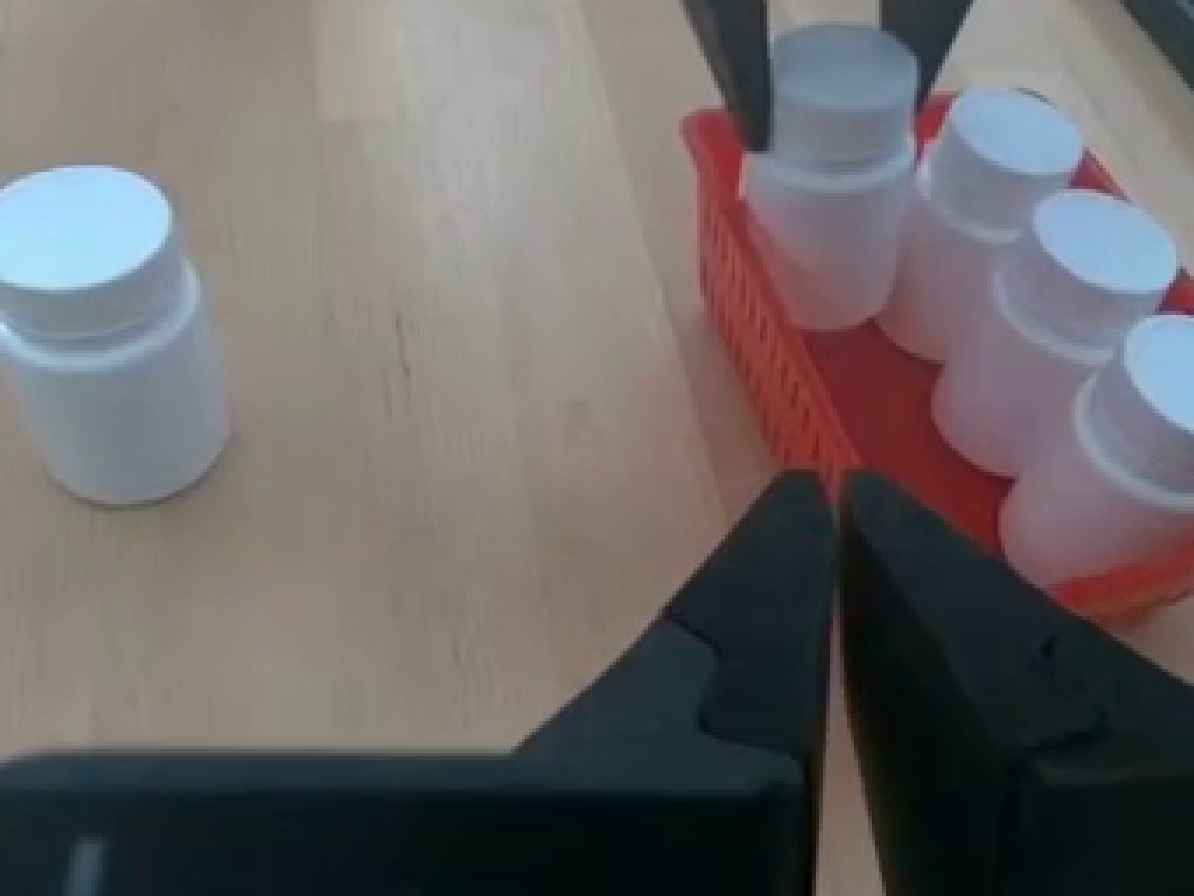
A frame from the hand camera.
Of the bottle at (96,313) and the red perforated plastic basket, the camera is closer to the bottle.
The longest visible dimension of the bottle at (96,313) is eight centimetres.
